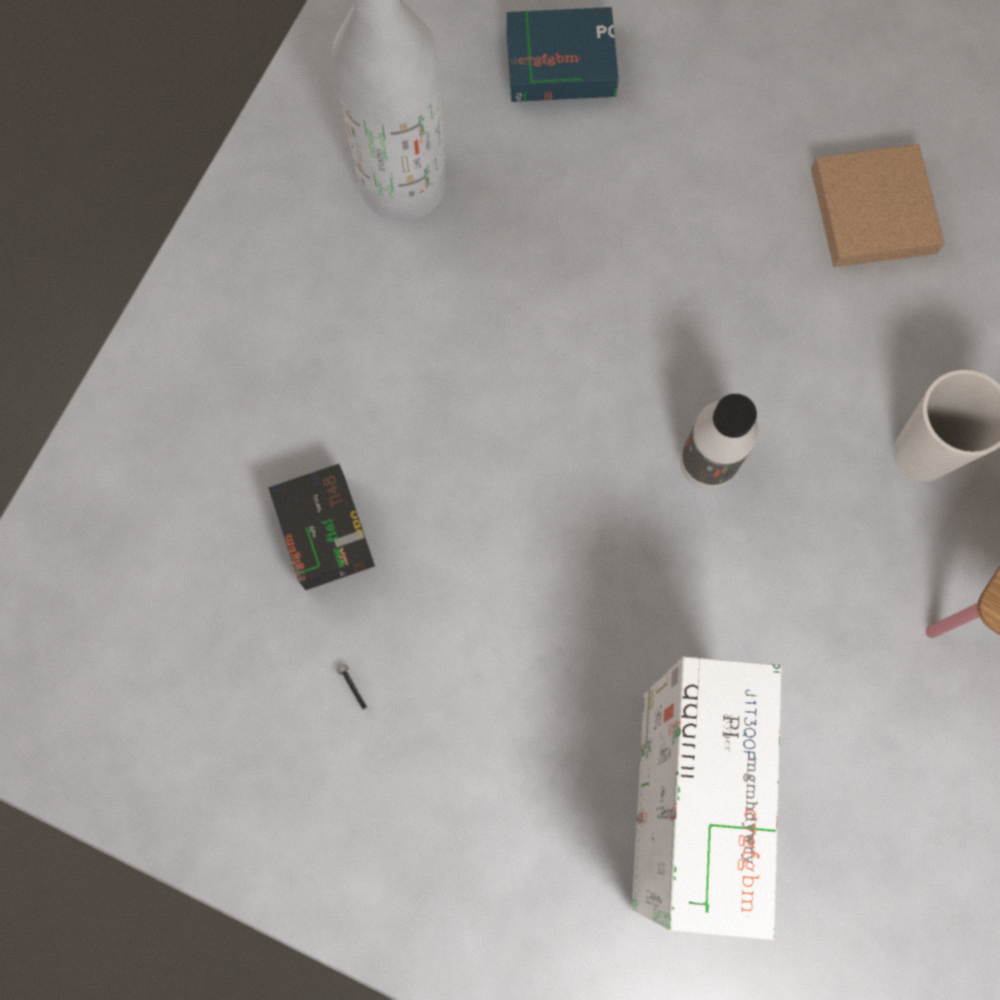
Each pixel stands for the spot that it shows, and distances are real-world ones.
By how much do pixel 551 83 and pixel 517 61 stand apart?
3.6 centimetres

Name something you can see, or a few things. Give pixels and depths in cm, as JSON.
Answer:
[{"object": "bolt", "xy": [351, 685], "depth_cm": 96.8}, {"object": "box", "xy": [561, 54], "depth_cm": 109.0}]

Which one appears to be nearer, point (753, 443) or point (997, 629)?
point (997, 629)

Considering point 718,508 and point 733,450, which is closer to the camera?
point 733,450

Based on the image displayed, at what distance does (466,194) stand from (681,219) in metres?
0.187

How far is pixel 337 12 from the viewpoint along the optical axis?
113.2cm

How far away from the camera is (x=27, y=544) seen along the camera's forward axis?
100.3 centimetres

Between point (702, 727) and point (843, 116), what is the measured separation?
2.026 ft

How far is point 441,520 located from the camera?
1009mm

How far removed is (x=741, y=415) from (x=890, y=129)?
37.3 centimetres

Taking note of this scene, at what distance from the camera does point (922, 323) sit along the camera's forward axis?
1.055 meters

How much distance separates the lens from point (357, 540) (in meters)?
0.966

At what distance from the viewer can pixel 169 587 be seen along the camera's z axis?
994 millimetres

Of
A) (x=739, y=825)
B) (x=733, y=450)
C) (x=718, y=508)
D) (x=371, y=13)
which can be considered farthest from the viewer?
(x=718, y=508)

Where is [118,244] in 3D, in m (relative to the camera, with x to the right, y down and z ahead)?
(-0.545, -0.365, 1.787)

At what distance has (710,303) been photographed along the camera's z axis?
3.474 feet

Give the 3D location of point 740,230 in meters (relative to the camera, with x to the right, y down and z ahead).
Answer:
(0.207, -0.232, 1.077)

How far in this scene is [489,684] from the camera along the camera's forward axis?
3.199 feet
